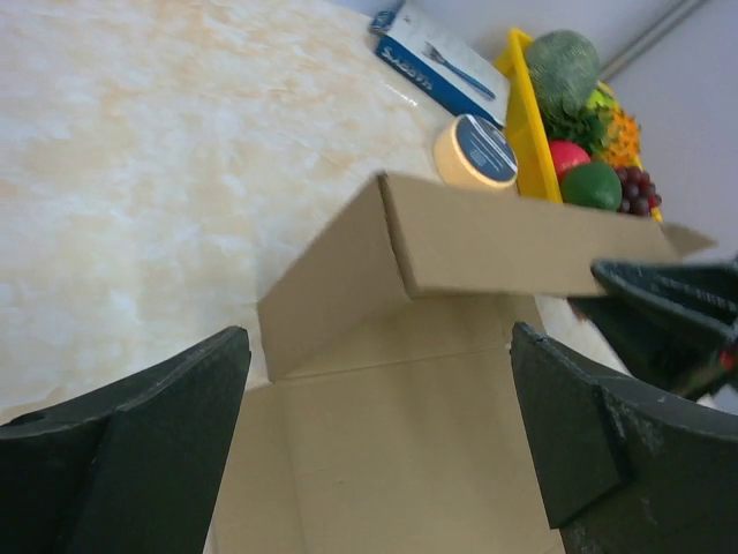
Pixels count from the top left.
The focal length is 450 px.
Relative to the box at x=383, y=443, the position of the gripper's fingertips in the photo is higher.
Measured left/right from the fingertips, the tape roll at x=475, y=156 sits 4in to the right.
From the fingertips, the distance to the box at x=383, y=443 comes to 9in.
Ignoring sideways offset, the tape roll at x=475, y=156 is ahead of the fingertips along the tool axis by 14in.
